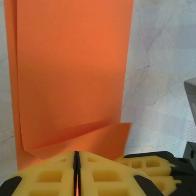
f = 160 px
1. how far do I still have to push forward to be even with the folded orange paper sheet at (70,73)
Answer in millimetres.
30 mm
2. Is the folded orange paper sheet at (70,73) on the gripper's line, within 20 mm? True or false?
False
